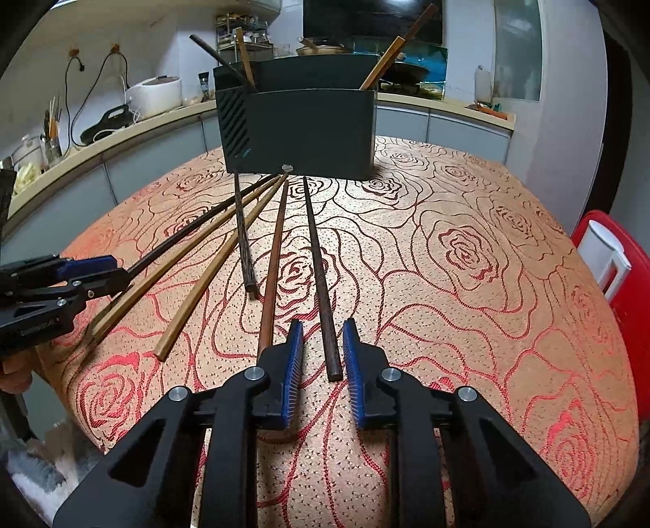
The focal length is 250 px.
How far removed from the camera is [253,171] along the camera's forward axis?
0.325 metres

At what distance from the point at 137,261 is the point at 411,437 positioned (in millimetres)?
225

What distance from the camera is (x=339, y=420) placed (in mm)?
96

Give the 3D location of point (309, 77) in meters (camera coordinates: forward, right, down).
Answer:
(0.254, -0.017, -0.243)

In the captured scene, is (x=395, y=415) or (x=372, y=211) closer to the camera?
(x=395, y=415)

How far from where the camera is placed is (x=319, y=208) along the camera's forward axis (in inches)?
9.37

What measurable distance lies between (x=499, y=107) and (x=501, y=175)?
82.5 centimetres

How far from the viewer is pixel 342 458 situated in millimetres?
81

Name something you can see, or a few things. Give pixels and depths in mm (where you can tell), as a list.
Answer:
- red chair [631,314]
- reddish-brown chopstick [273,267]: 169 mm
- dark brown chopstick [318,275]: 163 mm

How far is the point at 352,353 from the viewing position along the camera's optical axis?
9.5 cm

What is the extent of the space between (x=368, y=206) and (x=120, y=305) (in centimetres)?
23.6

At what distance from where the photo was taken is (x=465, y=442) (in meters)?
0.047

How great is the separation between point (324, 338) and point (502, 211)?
0.275 meters

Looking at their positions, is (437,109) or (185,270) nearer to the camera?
(185,270)

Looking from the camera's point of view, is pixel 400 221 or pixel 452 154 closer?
pixel 400 221

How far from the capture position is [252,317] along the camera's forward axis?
140mm

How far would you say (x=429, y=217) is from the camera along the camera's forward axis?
0.227m

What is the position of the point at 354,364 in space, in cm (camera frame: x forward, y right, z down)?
(8.8, 1.2, 3.6)
